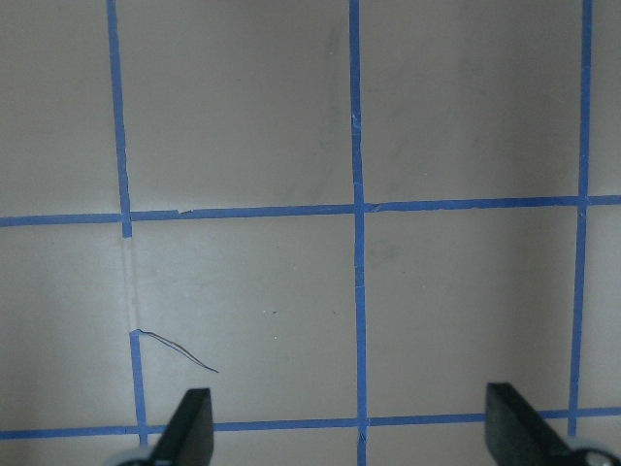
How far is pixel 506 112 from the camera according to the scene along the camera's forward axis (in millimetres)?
466

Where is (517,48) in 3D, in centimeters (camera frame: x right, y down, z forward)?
(20.9, -18.8, 45.8)

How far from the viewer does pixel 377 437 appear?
1.663 feet

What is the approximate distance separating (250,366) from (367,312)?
14.1 centimetres

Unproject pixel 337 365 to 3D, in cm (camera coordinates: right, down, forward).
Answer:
(2.7, 14.6, 49.7)

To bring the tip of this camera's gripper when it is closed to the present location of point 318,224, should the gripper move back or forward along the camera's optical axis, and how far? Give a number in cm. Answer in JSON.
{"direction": "forward", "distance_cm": 31.8}

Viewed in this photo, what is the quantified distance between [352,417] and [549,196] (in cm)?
32.1

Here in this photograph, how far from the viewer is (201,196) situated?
473 mm

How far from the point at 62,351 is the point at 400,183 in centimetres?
40.9

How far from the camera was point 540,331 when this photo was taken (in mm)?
494

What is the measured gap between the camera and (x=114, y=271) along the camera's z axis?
1.582 feet

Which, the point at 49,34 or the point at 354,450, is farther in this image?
the point at 354,450

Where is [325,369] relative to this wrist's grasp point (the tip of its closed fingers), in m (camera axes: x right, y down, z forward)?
(0.003, 0.092, 0.337)

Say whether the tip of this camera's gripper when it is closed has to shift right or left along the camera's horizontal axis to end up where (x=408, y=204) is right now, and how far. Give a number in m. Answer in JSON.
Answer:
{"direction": "right", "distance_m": 0.090}

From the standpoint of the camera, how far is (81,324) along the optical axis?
1.604 feet

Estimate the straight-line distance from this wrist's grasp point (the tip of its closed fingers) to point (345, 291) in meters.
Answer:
0.328

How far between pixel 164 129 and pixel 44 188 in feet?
0.466

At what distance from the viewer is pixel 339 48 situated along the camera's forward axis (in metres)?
0.457

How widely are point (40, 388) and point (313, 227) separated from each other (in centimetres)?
35.2

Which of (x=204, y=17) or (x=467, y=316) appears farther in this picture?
(x=467, y=316)

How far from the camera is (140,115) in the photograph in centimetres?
46.3

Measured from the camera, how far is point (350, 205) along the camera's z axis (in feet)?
1.561

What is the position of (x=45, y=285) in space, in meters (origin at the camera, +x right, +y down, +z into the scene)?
(-0.287, 0.057, 0.484)

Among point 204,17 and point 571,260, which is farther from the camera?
point 571,260

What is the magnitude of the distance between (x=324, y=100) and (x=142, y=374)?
355mm
